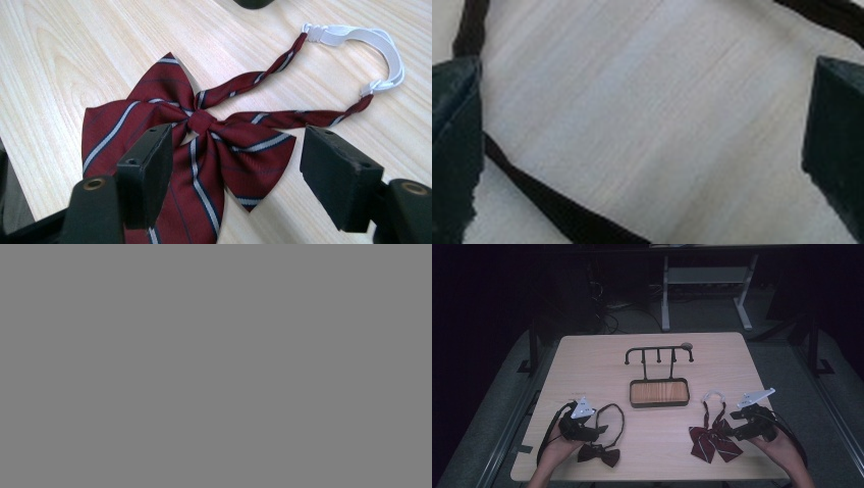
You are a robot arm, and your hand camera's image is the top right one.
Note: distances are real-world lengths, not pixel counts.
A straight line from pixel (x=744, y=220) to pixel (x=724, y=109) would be 3.0 cm long.
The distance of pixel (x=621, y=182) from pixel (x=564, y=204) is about 1.7 cm.
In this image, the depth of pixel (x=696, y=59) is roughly 16.1 cm.
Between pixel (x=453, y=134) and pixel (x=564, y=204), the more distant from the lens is pixel (x=564, y=204).
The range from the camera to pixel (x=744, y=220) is 14.7 cm.
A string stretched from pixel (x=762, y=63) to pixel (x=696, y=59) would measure 1.9 cm.
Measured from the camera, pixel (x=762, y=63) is 16.1 cm away.
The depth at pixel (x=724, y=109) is 15.6 cm.
